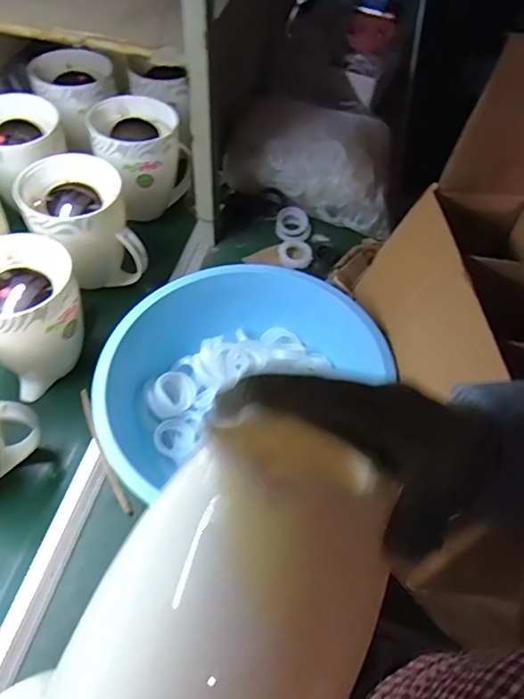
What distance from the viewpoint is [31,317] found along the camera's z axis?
619mm

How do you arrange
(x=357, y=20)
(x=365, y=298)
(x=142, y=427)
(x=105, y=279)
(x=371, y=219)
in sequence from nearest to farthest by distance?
1. (x=142, y=427)
2. (x=365, y=298)
3. (x=105, y=279)
4. (x=371, y=219)
5. (x=357, y=20)

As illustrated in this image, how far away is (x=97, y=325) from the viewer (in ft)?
2.92

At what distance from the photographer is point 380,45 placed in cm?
124.2

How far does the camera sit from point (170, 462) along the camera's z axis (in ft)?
2.28

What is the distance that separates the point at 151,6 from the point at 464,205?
52.7 cm

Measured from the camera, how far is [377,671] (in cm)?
106.7

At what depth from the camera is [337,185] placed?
956mm

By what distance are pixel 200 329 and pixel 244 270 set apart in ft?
0.41

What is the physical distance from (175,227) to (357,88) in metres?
0.54

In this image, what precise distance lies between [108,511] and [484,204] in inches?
25.75

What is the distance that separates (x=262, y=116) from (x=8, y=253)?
1.781 ft

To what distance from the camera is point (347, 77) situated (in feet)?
3.75

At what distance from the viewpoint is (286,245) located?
953 mm

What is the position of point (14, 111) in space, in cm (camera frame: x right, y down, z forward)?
(-43.2, -41.5, 87.0)

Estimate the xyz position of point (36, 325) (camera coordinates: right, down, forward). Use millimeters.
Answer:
(-286, -30, 633)

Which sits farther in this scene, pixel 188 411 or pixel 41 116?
pixel 41 116

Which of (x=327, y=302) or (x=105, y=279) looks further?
(x=105, y=279)

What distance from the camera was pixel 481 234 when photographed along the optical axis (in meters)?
0.69

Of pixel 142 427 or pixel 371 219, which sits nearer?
pixel 142 427

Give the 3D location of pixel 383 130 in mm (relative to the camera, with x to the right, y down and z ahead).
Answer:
(253, -456, 1038)

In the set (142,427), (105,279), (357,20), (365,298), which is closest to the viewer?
(142,427)

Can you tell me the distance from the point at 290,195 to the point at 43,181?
451mm
